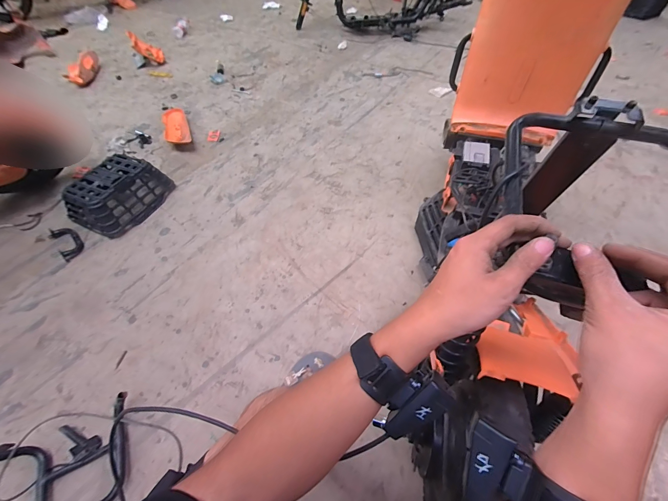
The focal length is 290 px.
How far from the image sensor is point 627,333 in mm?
198

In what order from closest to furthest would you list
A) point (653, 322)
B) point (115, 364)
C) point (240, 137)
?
point (653, 322) → point (115, 364) → point (240, 137)

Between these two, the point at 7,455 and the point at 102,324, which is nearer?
the point at 7,455

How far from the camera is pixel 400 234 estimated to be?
105.0 cm

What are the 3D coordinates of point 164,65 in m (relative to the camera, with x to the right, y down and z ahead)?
(-0.981, -1.076, 1.704)

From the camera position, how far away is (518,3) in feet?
2.16

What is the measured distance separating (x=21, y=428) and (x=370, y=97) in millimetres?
1778

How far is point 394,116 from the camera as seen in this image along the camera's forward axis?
1476 millimetres

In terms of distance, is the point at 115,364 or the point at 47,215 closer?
the point at 115,364

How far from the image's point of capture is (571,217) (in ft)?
3.65

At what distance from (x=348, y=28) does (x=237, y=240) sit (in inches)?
70.41

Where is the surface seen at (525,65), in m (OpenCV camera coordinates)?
(0.478, -0.462, 0.732)

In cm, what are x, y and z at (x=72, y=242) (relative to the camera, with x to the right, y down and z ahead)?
(-86.1, -2.6, 96.8)

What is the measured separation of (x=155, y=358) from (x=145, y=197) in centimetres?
58.7

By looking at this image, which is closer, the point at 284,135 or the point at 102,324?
the point at 102,324

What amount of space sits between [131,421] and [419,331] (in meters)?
0.80

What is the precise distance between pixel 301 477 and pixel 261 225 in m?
0.91

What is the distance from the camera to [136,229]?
41.01 inches

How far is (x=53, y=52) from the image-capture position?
159.1 cm

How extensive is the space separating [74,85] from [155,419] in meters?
1.75

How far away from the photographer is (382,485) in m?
0.65

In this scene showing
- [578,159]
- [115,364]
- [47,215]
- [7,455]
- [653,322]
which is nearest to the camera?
[653,322]

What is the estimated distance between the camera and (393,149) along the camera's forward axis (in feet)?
4.36
